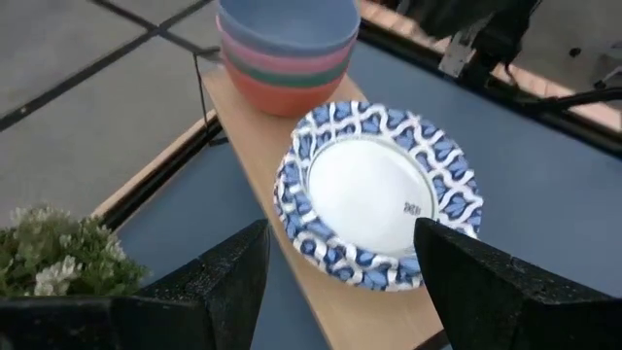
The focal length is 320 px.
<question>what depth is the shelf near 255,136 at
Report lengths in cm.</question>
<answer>Approximately 36.3cm.</answer>
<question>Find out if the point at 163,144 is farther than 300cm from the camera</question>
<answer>no</answer>
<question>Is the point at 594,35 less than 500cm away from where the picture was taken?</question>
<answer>yes</answer>
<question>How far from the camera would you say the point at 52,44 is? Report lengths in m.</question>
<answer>Approximately 1.679m.</answer>
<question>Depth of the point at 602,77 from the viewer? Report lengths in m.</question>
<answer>It's 2.321m away.</answer>
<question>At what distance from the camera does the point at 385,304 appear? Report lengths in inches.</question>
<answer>Maybe 10.9in.</answer>
